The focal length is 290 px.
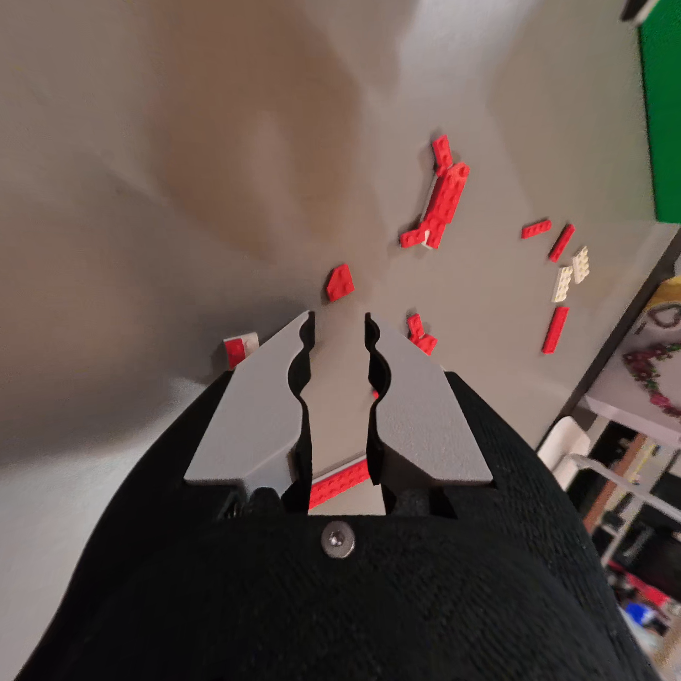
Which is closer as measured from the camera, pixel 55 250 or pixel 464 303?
pixel 55 250

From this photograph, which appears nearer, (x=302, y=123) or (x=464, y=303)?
(x=302, y=123)

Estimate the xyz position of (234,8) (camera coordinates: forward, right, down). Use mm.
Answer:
(105, -39, -123)

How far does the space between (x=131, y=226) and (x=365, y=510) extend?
0.242 metres

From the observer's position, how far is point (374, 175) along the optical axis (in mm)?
152

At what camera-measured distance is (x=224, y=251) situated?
0.129 meters

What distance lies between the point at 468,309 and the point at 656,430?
0.325m

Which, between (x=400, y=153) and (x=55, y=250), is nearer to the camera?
(x=55, y=250)

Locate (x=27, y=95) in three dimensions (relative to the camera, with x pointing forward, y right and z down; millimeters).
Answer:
(89, -97, -76)

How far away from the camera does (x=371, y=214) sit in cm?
15.8

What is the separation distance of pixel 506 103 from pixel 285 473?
9.45 inches

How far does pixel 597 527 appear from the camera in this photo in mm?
1202

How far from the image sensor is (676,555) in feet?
7.214

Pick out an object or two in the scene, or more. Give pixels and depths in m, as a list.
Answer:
- red assembly (441, 200): 0.165 m
- long red strip (339, 481): 0.198 m
- small red wedge plate (340, 281): 0.157 m

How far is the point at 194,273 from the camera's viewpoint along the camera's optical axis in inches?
4.95

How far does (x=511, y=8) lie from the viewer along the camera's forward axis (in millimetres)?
160

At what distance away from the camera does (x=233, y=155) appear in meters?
0.119

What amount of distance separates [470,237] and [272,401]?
18.2cm
